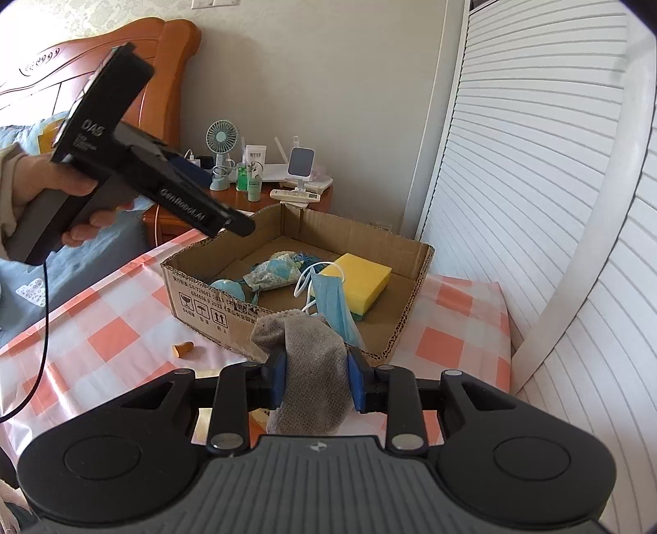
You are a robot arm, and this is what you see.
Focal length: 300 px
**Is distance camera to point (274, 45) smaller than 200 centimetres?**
Yes.

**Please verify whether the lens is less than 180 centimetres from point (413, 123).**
Yes.

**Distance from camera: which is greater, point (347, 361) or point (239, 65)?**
point (239, 65)

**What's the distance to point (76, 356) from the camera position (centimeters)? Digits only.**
26.8

